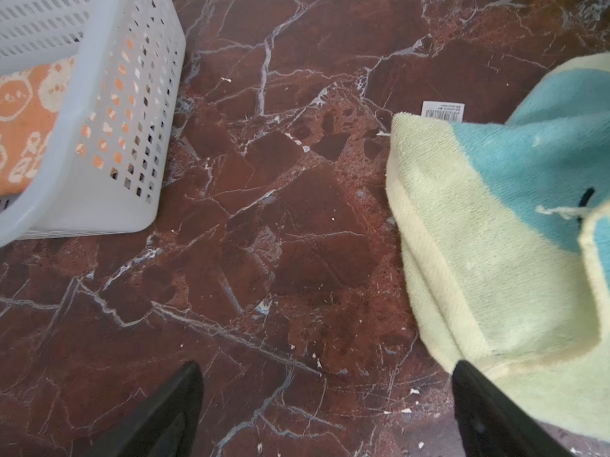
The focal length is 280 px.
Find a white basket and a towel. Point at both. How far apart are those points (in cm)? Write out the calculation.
White basket: at (11, 24), depth ≈ 27.7 cm
Towel: at (558, 211), depth ≈ 14.2 cm
Difference in the image plane ≈ 47.4 cm
Depth difference = 27.7 - 14.2 = 13.5 cm
Straight-line distance = √(difference in the image plane² + depth difference²) = √(47.4² + 13.5²) = 49.3 cm
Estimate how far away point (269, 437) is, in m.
0.174
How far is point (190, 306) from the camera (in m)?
0.207
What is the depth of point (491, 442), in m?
0.073
